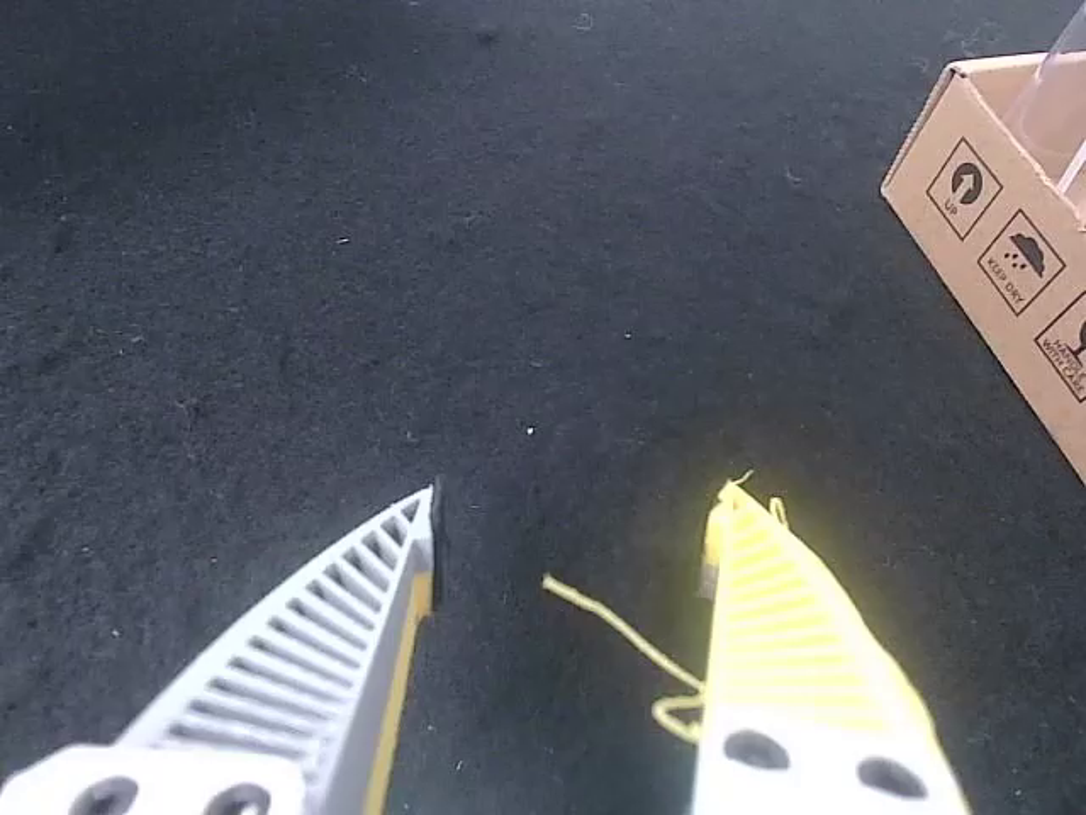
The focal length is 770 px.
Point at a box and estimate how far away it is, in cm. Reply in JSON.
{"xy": [1002, 255], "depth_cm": 24.7}
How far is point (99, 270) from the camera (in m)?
0.259
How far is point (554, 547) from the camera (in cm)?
20.8
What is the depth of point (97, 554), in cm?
20.1
